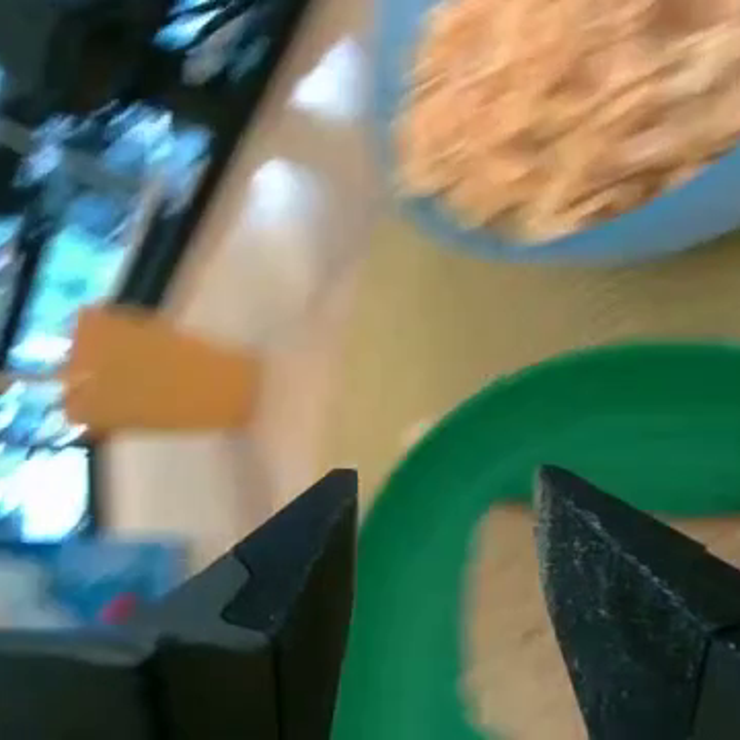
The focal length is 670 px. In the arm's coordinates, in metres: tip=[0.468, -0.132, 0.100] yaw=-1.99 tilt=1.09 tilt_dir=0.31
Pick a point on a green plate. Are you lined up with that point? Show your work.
Green plate: pixel (710, 428)
Spot straight below the gripper: (722, 537)
Gap right in the image ≈ 0.003 m
Gap up in the image ≈ 0.028 m
Image right, in the arm's axes = (cos(yaw), sin(yaw)) = (cos(-1.99), sin(-1.99)) = (-0.407, -0.913)
Image up, in the arm's axes = (-sin(yaw), cos(yaw)) = (0.913, -0.407)
Move = gap right * image right + gap up * image up = 0.003 * (-0.407, -0.913) + 0.028 * (0.913, -0.407) = (0.024, -0.014) m
New position = tip + move = (0.468, -0.132) + (0.024, -0.014) = (0.492, -0.146) m
Distance to move = sqrt(0.024^2 + (-0.014)^2) = 0.028 m
Lined up (within 0.02 m)? 0.028 >= 0.02, so no
